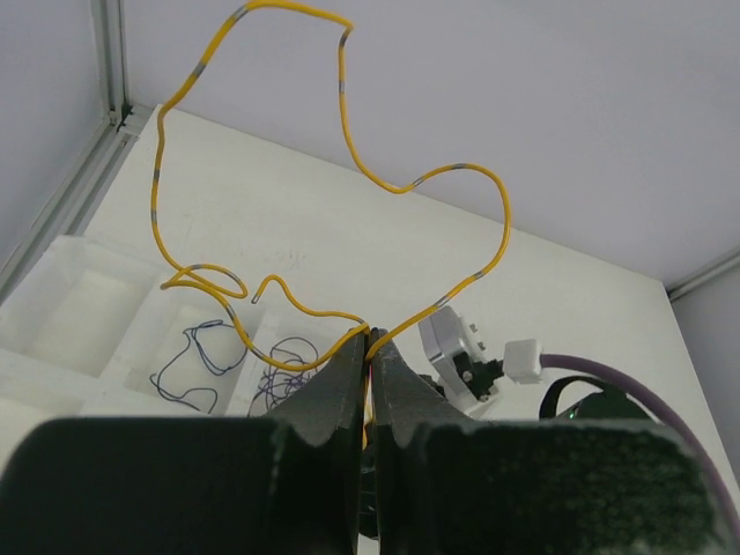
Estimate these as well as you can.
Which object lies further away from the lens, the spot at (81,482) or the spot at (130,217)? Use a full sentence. Between the spot at (81,482) and the spot at (130,217), the one lying at greater depth is the spot at (130,217).
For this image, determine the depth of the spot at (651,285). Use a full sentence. The spot at (651,285) appears at a camera distance of 100.2 centimetres.
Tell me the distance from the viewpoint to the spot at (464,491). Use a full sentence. The camera sees the spot at (464,491) at a depth of 3.1 centimetres.
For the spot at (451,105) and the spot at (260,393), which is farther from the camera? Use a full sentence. When the spot at (451,105) and the spot at (260,393) are compared by camera distance, the farther is the spot at (451,105).
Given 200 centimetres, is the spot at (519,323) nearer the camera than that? yep
